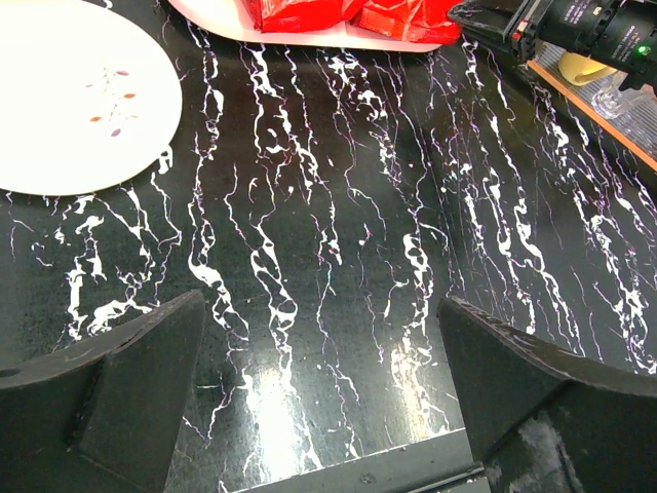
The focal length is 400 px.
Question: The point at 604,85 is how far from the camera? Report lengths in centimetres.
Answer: around 62.5 cm

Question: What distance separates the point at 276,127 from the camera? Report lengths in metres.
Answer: around 0.428 m

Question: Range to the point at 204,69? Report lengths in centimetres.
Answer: around 42.2 cm

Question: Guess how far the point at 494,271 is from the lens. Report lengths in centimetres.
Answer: around 46.2 cm

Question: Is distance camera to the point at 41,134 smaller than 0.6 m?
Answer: yes

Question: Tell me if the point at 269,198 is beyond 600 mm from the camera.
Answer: no

